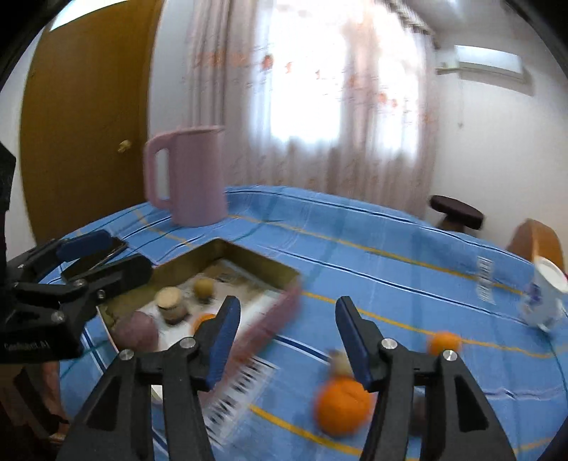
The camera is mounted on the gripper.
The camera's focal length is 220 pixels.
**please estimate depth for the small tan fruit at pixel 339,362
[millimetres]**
156

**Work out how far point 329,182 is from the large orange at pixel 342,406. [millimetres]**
1446

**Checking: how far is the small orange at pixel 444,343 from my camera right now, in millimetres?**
164

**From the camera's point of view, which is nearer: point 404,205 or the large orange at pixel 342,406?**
large orange at pixel 342,406

